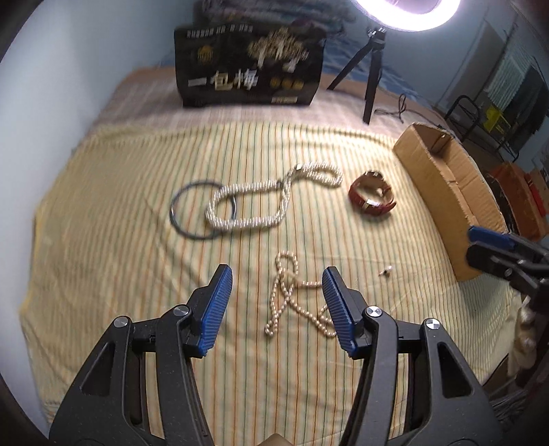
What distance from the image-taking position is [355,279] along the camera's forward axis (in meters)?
0.201

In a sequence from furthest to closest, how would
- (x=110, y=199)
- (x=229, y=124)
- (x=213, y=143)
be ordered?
(x=229, y=124) > (x=213, y=143) > (x=110, y=199)

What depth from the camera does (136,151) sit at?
237 millimetres

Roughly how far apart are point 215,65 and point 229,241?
0.863 feet

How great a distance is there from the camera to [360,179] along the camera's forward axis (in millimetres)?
254

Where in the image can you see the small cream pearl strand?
(291,302)

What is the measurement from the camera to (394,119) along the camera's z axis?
396 mm

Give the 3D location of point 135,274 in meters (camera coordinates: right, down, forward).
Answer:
(-0.136, 0.057, 0.167)

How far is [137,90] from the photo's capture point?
1.054ft

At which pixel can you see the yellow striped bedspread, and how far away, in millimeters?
(103, 239), 174 millimeters

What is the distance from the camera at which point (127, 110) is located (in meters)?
0.286

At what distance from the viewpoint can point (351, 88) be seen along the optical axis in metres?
0.437

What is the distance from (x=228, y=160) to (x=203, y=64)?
0.169 meters

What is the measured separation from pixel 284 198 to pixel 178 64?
25.9cm

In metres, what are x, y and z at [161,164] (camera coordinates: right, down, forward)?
(-0.142, -0.065, 0.232)

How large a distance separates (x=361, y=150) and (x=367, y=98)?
0.145 meters

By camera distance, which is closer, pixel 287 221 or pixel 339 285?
pixel 339 285

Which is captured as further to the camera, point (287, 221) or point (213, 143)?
point (213, 143)

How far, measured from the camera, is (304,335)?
0.558 ft
